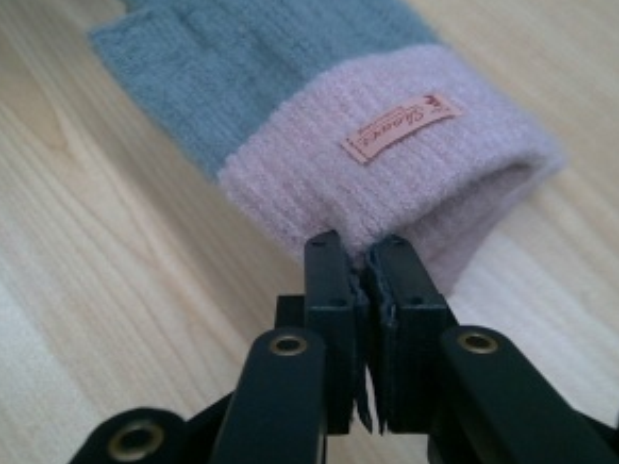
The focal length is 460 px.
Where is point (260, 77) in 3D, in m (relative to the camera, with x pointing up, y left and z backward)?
(0.051, 0.016, -0.154)

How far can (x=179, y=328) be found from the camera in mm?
139

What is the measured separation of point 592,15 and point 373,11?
105 millimetres

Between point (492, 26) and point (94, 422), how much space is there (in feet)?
0.676

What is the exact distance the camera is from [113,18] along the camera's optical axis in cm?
17.9

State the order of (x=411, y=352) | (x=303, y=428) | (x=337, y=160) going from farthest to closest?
1. (x=337, y=160)
2. (x=411, y=352)
3. (x=303, y=428)

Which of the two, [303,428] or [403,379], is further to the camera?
[403,379]

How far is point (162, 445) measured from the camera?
5.5 centimetres

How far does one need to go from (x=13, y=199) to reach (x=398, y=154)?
0.123 metres

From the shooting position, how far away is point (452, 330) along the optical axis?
7.3 centimetres

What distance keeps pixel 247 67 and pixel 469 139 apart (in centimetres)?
8.3

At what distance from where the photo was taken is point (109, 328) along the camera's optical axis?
5.40 inches

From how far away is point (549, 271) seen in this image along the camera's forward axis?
156mm

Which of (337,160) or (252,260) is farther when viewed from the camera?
(252,260)

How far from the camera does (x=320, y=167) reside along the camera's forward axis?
114 mm

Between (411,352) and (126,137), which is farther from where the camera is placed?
(126,137)

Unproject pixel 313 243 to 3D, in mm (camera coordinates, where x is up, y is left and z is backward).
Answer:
(-3, -1, -98)

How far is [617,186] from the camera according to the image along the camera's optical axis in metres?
0.171

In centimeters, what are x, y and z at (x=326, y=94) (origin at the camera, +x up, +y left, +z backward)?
(3.9, -0.5, -13.2)

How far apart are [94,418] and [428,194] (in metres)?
0.108

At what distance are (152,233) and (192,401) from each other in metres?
0.054

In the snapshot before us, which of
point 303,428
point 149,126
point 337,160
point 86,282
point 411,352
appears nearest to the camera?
point 303,428

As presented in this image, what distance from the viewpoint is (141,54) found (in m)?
0.155
